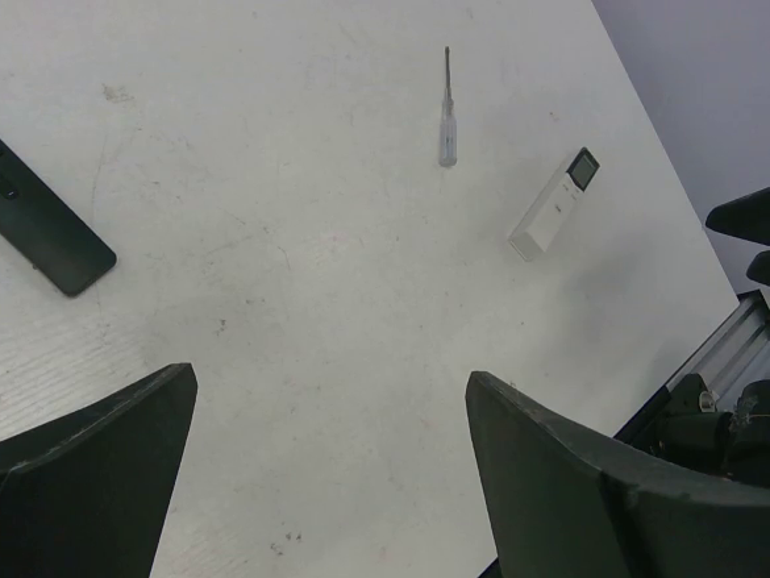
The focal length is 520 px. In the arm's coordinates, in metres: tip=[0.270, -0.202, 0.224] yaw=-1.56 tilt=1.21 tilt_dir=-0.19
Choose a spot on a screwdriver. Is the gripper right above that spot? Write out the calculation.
Screwdriver: at (446, 124)
Spot straight below the gripper: (188, 425)
Offset right in the image ≈ 0.209 m
Offset up in the image ≈ 0.287 m
Image right, in the arm's axes = (cos(yaw), sin(yaw)) = (cos(-1.56), sin(-1.56)) = (0.011, -1.000)
Image up, in the arm's axes = (-sin(yaw), cos(yaw)) = (1.000, 0.011)
Move = offset right · image right + offset up · image up = 0.209 · (0.011, -1.000) + 0.287 · (1.000, 0.011) = (0.289, -0.206) m
Target = tip + move = (0.270, -0.202) + (0.289, -0.206) = (0.559, -0.408) m
Length of the move = √(0.289² + (-0.206)²) = 0.355 m
Lined up (within 0.02 m)? 0.355 ≥ 0.02, so no
